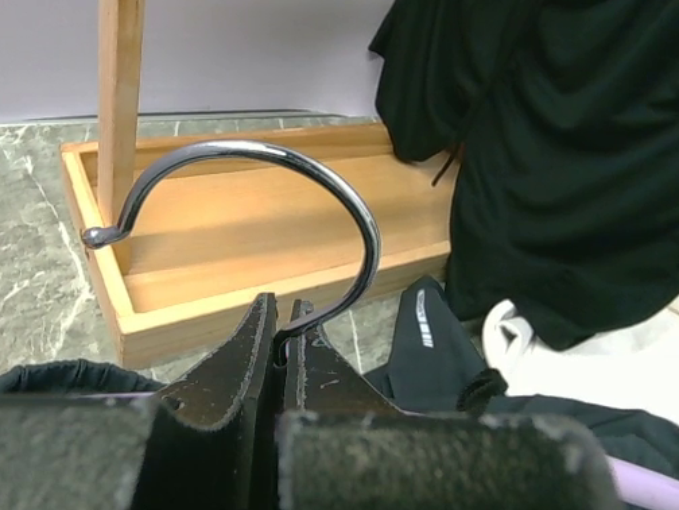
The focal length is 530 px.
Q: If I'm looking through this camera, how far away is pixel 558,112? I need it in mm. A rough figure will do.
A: 540
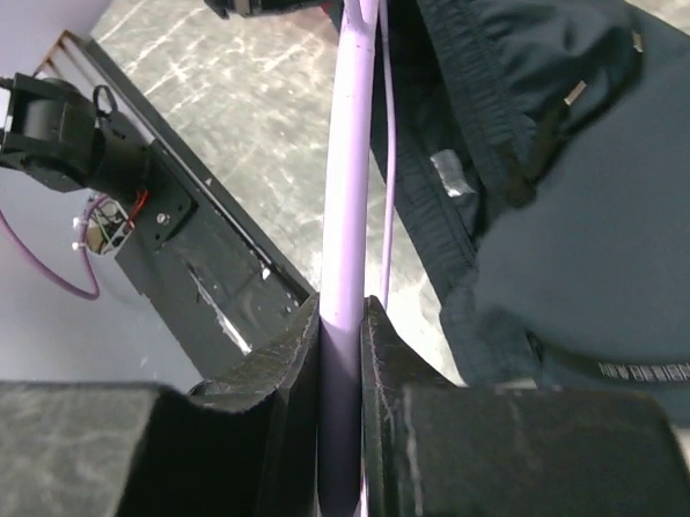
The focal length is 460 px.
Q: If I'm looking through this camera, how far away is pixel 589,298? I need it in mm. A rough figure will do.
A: 204
